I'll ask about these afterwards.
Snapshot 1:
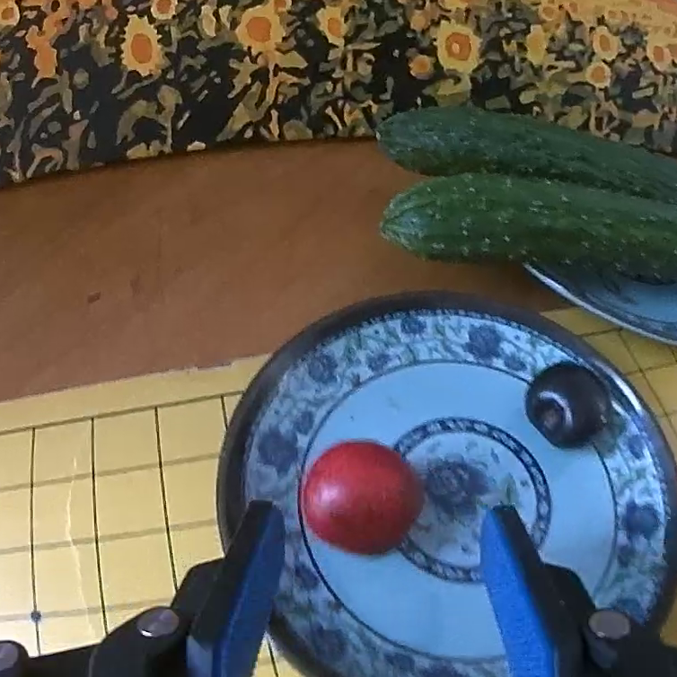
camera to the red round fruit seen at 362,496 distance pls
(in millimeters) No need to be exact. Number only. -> 136
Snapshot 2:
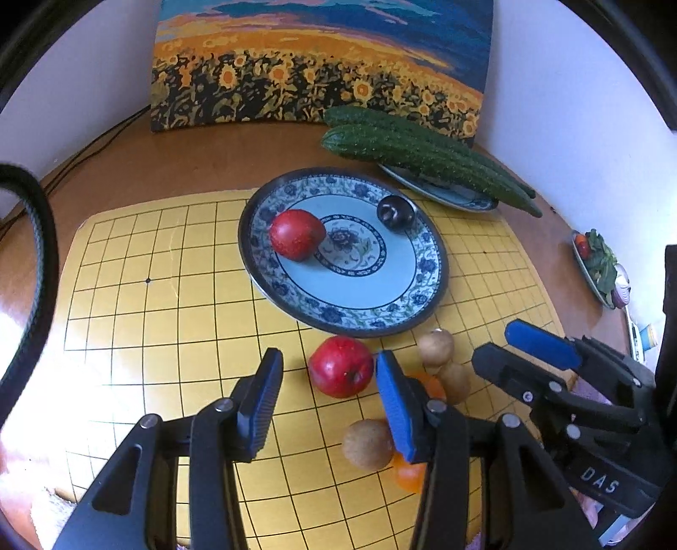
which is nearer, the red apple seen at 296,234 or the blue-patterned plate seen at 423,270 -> red apple
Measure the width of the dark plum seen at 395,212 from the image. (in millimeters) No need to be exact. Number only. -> 31
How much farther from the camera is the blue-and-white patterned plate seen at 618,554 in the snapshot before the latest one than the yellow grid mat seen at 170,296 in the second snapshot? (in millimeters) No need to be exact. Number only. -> 21
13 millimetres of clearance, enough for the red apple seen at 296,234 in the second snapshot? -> No
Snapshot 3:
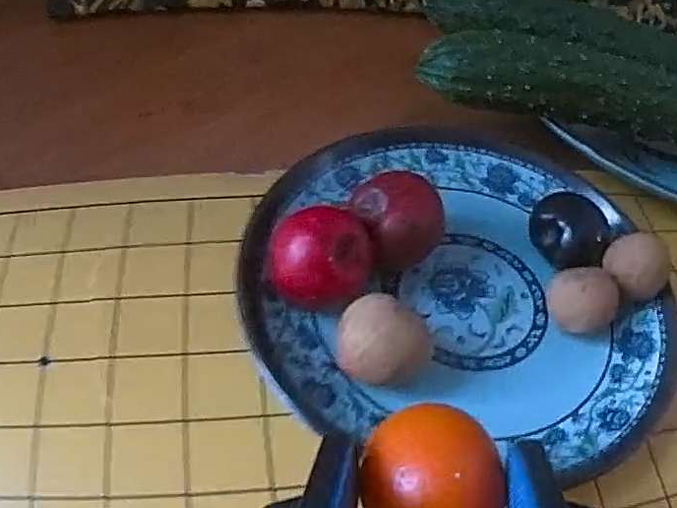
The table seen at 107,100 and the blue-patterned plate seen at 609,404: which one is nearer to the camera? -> blue-patterned plate
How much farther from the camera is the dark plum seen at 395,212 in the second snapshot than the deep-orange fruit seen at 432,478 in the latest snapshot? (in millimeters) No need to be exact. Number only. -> 68
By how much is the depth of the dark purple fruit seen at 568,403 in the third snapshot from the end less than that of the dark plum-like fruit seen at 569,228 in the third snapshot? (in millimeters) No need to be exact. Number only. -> 34
